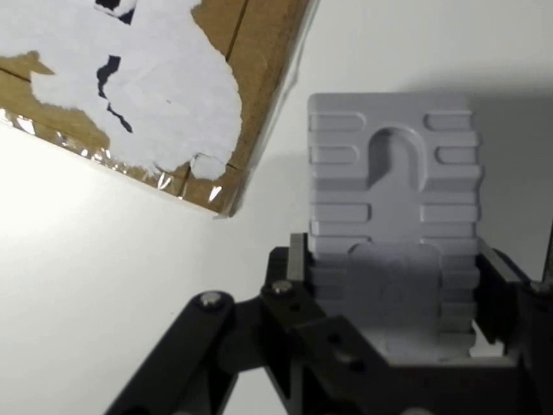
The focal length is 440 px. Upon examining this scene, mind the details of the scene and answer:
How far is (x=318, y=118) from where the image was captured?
0.468 feet

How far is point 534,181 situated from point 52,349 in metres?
0.283

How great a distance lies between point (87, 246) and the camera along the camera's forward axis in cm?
25.2

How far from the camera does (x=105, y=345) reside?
264mm

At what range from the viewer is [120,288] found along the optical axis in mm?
254

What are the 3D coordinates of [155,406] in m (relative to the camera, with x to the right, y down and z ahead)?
(-0.023, 0.037, 0.084)

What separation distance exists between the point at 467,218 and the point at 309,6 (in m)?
0.127

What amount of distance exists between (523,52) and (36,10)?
0.235m

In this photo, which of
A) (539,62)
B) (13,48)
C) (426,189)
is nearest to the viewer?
(426,189)

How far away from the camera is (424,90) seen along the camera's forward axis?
0.671ft

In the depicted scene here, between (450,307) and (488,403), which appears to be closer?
(488,403)

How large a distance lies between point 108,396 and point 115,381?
0.013 meters

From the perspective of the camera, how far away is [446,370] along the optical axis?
0.295 feet

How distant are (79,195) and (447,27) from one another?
206mm

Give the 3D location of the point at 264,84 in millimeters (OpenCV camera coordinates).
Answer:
(-6, -60, 214)

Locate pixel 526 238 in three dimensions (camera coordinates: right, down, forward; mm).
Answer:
(123, 15, 210)

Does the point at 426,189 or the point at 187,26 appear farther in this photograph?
the point at 187,26

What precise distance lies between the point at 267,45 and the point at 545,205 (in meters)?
0.154

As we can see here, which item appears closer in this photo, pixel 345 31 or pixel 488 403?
pixel 488 403

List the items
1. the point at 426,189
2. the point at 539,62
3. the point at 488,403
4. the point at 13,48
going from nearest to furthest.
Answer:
1. the point at 488,403
2. the point at 426,189
3. the point at 539,62
4. the point at 13,48

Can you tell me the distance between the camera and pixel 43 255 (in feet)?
0.845

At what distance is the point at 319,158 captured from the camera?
14.0 centimetres

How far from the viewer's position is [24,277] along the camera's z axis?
263mm
